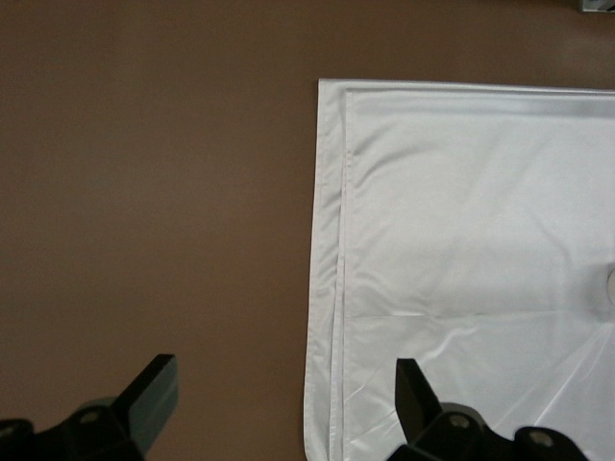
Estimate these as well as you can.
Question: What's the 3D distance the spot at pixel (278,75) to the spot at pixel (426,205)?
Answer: about 306mm

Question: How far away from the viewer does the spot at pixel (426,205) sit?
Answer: about 584mm

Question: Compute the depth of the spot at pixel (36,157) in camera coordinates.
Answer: about 574mm

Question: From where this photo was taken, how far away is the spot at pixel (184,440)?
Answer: about 603mm

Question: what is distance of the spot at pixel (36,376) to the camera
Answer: about 592mm

